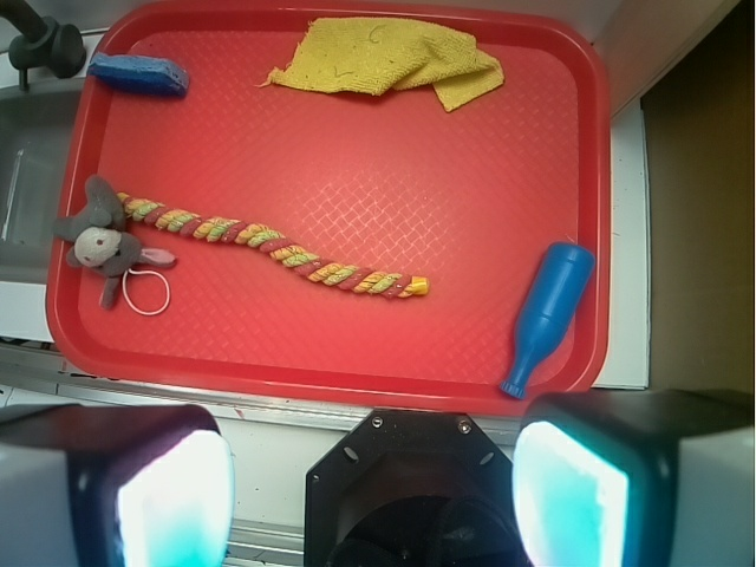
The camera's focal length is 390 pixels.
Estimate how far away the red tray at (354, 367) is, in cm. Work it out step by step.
Real span ~ 41.7 cm
Edge pixels: (65, 178), (608, 222)
Span in pixels = sqrt((608 - 65)**2 + (222 - 178)**2) = 545 px
Distance from the camera = focal length * real span / span in pixels = 390 * 41.7 / 545 = 29.8 cm
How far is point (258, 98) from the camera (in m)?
0.31
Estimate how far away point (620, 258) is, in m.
0.28
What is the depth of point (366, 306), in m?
0.29
